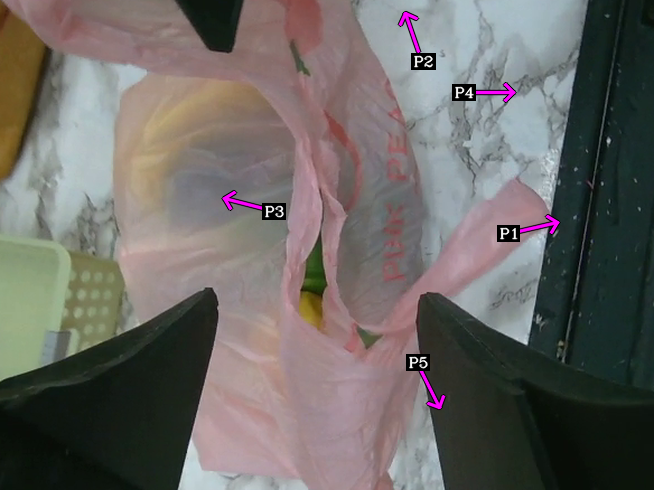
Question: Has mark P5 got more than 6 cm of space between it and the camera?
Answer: Yes

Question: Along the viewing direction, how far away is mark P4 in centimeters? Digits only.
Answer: 35.5

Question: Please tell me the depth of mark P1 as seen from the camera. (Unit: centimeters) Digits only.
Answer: 33.7

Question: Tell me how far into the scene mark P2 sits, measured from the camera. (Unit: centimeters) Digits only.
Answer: 38.4

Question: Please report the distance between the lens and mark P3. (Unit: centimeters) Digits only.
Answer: 32.9

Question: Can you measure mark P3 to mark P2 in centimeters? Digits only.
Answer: 23.0

